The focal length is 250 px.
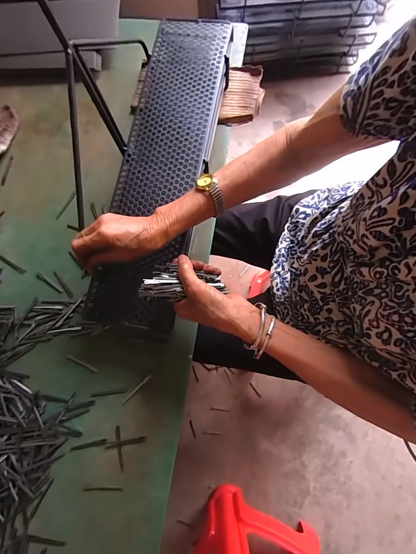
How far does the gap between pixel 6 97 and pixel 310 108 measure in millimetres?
1276

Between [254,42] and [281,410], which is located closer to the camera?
[281,410]

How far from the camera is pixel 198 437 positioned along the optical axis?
3.015ft

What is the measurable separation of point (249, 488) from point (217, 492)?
0.373 ft

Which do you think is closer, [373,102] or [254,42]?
[373,102]

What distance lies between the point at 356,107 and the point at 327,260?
7.67 inches

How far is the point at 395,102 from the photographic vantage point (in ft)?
0.783

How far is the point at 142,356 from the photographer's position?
0.436 metres

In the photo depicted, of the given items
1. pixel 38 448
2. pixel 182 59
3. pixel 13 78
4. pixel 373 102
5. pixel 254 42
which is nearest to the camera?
pixel 373 102

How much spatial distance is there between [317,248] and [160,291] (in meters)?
0.248

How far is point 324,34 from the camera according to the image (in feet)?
3.851

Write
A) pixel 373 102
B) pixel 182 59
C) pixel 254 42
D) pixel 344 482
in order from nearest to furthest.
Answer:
pixel 373 102 → pixel 182 59 → pixel 344 482 → pixel 254 42

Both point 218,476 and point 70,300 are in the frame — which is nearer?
point 70,300

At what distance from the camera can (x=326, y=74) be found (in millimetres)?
1337

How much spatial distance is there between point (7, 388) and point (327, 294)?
0.564 meters

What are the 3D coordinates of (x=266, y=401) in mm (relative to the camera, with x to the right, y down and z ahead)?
(219, 478, 941)

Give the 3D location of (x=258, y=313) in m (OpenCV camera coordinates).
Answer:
(0.064, 0.049, 0.325)

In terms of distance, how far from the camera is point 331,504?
0.883 m

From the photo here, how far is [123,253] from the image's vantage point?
0.357m

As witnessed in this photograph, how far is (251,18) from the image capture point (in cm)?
108.5

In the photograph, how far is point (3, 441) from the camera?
1.305 ft

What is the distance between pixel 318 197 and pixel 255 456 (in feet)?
2.974

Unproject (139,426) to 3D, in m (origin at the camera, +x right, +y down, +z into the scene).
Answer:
(-0.116, 0.253, 0.407)
